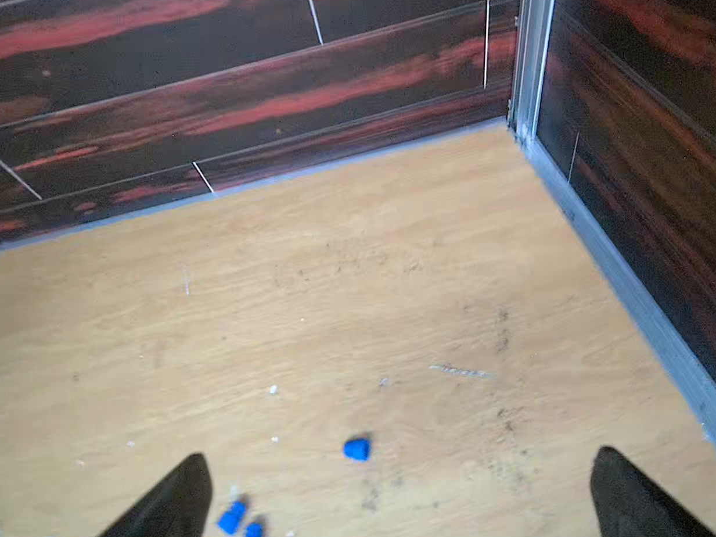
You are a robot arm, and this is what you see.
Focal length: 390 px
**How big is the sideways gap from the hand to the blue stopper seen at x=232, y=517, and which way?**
My estimate is 5.1 inches left.

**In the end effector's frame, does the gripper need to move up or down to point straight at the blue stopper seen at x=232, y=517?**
Go down.

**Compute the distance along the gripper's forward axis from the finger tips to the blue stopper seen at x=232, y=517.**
About 5.0 inches.

